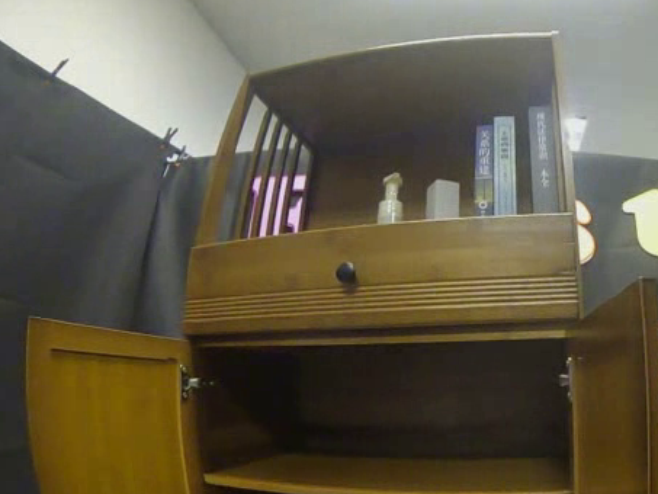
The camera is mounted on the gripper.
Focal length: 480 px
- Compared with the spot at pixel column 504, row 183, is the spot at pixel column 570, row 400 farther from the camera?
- Nope
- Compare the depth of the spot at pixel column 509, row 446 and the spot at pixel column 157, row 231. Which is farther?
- The spot at pixel column 157, row 231
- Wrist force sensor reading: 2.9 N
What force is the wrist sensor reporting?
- 2.9 N
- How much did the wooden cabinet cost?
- The photo can't show what the cabinet cost.
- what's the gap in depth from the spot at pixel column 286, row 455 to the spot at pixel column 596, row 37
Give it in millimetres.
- ~920 mm
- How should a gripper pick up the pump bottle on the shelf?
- Gently by its body, keeping it upright.
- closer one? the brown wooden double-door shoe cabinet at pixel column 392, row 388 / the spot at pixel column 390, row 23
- The brown wooden double-door shoe cabinet at pixel column 392, row 388
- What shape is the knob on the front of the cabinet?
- The knob is round.
